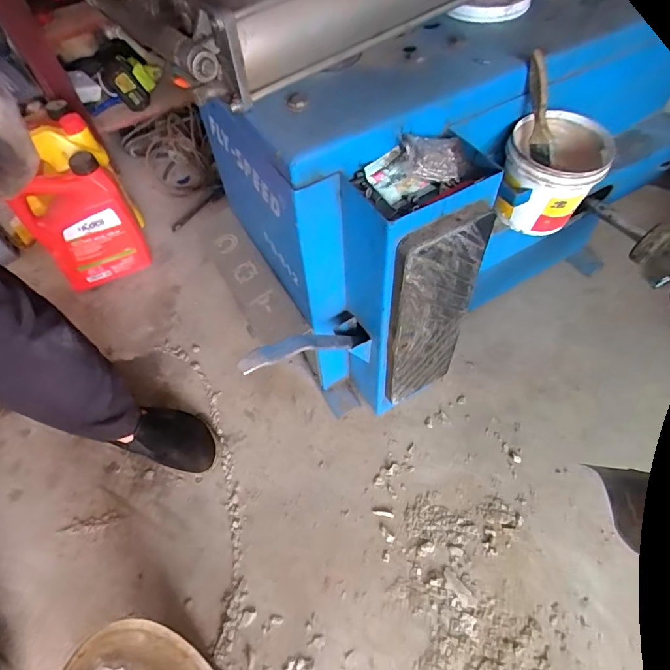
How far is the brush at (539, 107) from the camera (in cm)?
55.6
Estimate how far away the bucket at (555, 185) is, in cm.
59.2
